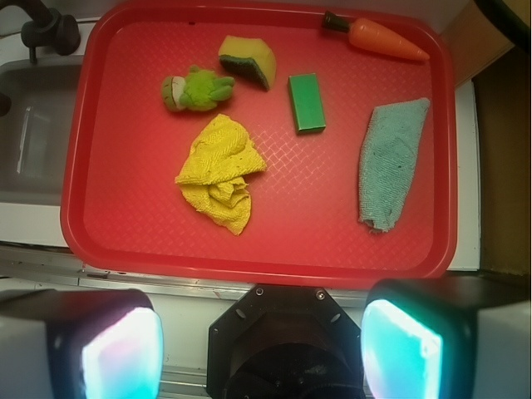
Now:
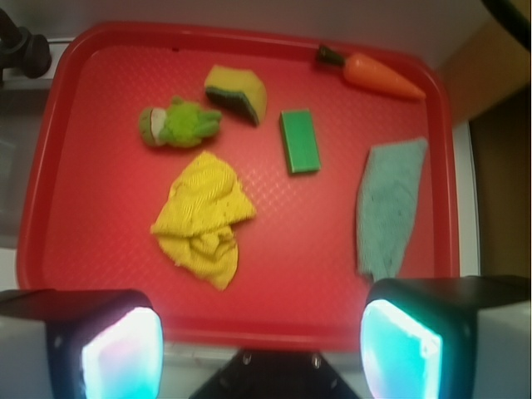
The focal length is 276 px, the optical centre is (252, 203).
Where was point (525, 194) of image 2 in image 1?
[523, 148]
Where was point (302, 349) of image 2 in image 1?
[309, 286]
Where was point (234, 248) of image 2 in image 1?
[248, 197]
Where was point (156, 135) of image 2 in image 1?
[177, 99]
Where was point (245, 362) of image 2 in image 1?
[258, 294]
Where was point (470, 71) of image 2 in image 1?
[469, 31]
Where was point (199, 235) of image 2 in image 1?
[216, 184]
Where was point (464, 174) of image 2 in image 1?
[466, 132]
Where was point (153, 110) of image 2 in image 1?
[173, 78]
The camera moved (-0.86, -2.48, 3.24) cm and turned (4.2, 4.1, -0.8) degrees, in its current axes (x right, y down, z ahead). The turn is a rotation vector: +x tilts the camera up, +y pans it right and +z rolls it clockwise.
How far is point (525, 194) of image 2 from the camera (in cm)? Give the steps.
In image 1: (523, 148)
Lens distortion: too large to triangulate
Depth: about 24.1 cm
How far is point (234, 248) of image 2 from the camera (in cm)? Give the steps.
In image 1: (248, 197)
Lens distortion: small
Without the rotation = (248, 197) rotated by (-4.2, -4.1, 0.8) degrees = (228, 217)
Disparity in y = 217 - 248 = -31 px
Pixels from centre = 217 - 203 = 14 px
Depth = (focal length * move down - pixels from centre * move ahead) / disparity = (276 * (-2.48) - 14 * 3.24) / (-31) = (-684.48 - 45.36) / (-31) = -729.84 / (-31) = 23.5 cm
